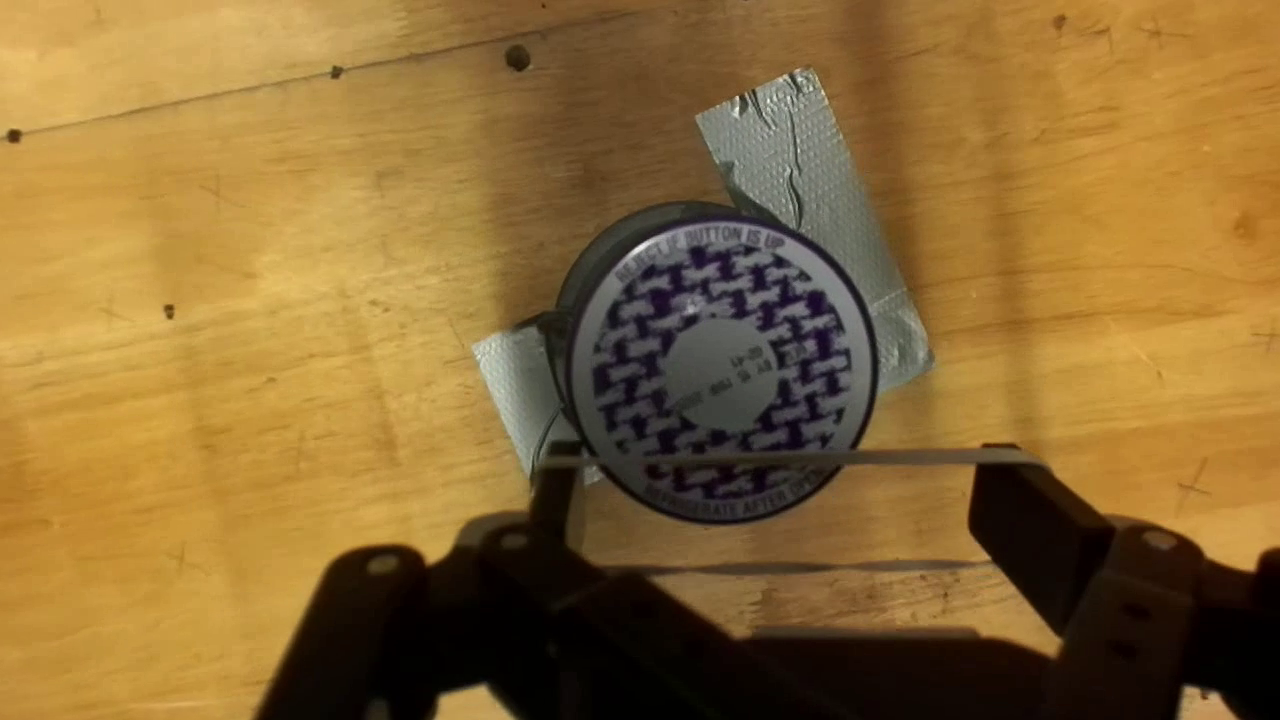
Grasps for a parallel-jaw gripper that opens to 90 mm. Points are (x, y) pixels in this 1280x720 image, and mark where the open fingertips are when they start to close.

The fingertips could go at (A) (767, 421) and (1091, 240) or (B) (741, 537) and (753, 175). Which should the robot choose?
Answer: B

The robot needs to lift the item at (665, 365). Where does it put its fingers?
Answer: [[562, 454], [865, 262]]

